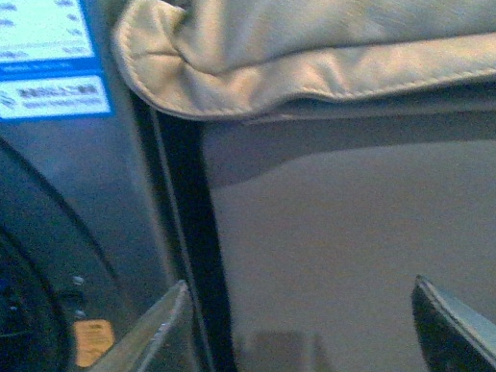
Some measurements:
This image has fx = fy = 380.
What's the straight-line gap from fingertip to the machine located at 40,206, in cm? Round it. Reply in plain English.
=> From the end effector fingertips to the machine located at 40,206 it is 21 centimetres.
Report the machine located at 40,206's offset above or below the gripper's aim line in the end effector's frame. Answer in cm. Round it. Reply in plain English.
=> The gripper's vertical error to the machine located at 40,206, expressed in its own frame, is 6 centimetres down.
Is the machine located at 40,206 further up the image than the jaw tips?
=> Yes.
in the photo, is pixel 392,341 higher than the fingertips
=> No.
